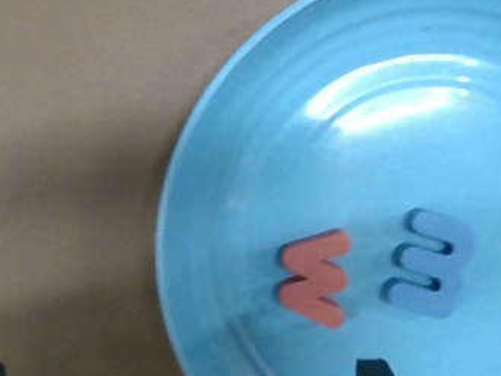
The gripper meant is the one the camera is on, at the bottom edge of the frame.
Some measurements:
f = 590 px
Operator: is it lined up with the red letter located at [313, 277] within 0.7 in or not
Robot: nope
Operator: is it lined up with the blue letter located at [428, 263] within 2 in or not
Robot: nope
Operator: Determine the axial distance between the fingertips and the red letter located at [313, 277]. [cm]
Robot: 5.0 cm.
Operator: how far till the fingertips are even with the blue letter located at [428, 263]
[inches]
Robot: Roughly 1.9 in ahead of the tips.
